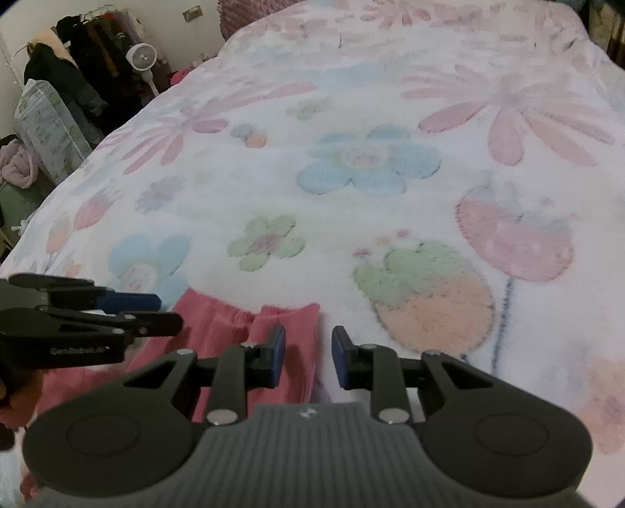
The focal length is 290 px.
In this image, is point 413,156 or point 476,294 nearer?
point 476,294

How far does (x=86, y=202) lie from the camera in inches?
17.66

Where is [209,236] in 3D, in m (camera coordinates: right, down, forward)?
(-0.096, -0.027, 0.271)

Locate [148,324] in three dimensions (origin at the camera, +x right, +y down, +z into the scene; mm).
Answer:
(-115, 43, 185)

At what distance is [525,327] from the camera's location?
139 mm

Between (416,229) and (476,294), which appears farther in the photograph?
(416,229)

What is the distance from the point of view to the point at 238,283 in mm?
225

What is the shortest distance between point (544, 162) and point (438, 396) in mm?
286

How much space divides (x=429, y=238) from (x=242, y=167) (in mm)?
238

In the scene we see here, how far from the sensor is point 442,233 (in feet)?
0.65

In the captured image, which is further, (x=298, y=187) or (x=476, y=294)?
(x=298, y=187)

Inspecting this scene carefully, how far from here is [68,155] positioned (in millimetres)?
1258

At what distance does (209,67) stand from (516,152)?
1.24m

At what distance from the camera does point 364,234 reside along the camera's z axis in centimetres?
21.7

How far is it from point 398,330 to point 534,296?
0.10m

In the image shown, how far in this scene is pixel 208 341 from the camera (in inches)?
6.93

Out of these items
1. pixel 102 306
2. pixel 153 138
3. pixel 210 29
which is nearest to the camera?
pixel 102 306

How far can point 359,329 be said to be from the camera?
0.564 ft

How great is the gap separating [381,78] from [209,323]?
46.4 cm

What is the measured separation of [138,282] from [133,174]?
303 mm

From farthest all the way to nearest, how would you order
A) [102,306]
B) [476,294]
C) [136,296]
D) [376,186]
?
[376,186], [136,296], [102,306], [476,294]

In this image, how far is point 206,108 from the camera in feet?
1.85

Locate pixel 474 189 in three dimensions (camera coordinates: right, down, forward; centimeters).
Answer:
(14.1, -6.4, 21.5)
